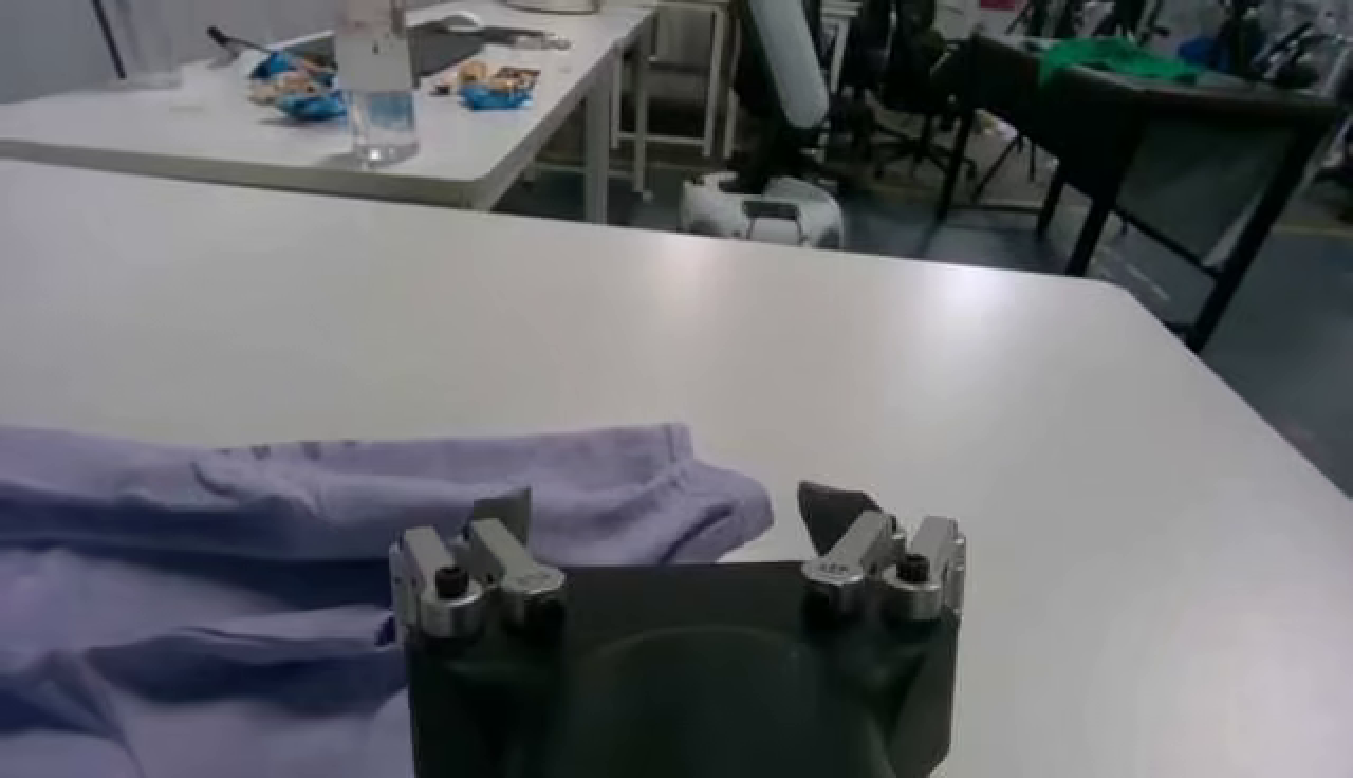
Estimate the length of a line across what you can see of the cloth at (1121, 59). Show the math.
Actual span ≈ 43.9 cm
Edge pixels: (1040, 61), (1176, 59)
Apparent span = √((1176 - 1040)² + (61 - 59)²) = 136 px
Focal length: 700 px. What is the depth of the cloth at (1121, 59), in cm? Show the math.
Depth = focal length · actual span / apparent span = 700 · 43.9 / 136 = 226.0 cm
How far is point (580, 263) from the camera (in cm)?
56.3
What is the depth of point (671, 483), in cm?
33.2
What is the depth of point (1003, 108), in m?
2.467
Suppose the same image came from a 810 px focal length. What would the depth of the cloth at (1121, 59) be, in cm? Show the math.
Depth = focal length · actual span / apparent span = 810 · 43.9 / 136 = 261.5 cm
